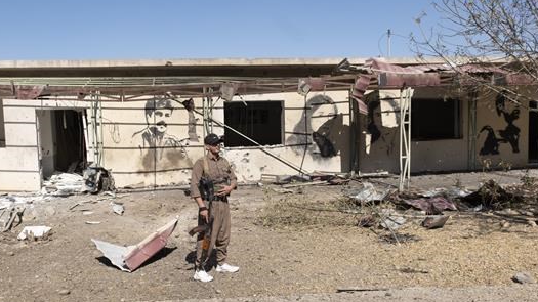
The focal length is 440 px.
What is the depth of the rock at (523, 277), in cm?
522.4
